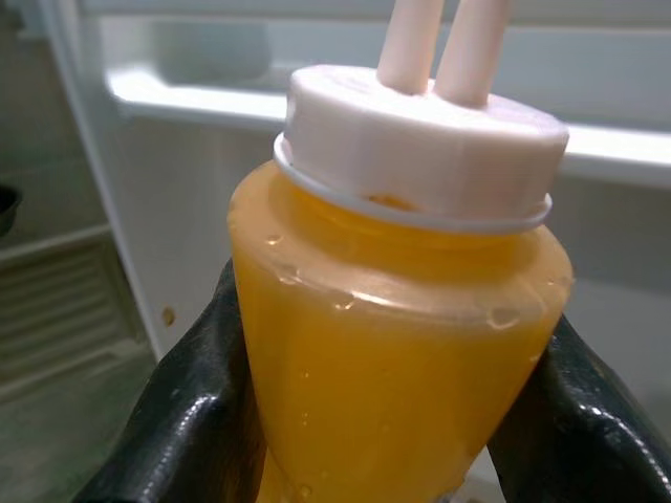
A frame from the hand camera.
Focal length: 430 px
<question>Depth reading at the surface at (x=338, y=395), in centimeters? Round it. Digits only.</question>
<answer>6</answer>
<question>Tell me the distance from the viewpoint to the surface at (x=94, y=168). Measure in centimeters. Round it. Digits only.</question>
<answer>23</answer>
<question>Depth estimate for the surface at (x=413, y=47), please. Measure in centimeters. Round it. Digits only.</question>
<answer>6</answer>
<question>What's the camera depth reading for the surface at (x=522, y=396), in centimeters? Round it. Digits only.</question>
<answer>6</answer>
<question>Camera-to-surface at (x=100, y=105) range, in centimeters? Round it. Digits only.</question>
<answer>21</answer>
<question>Looking at this photo, what's the depth of the surface at (x=447, y=481), in centimeters? Round it. Digits only.</question>
<answer>6</answer>
<question>What distance is the surface at (x=293, y=291) from the camera at, in centimeters? Round it. Digits only.</question>
<answer>5</answer>
